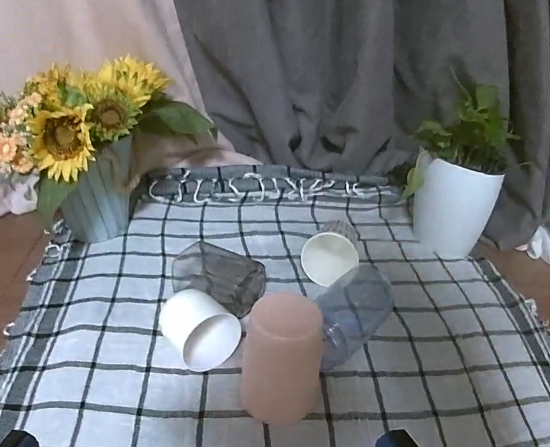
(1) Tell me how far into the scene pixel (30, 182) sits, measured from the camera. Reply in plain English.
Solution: Depth: 69.9cm.
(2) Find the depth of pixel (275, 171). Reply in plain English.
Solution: About 72.5cm.
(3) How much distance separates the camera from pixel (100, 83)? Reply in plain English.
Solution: Roughly 47.5cm.
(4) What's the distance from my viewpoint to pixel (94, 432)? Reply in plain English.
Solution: 30.5cm.
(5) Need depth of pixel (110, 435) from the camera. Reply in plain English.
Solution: 30.4cm, roughly.
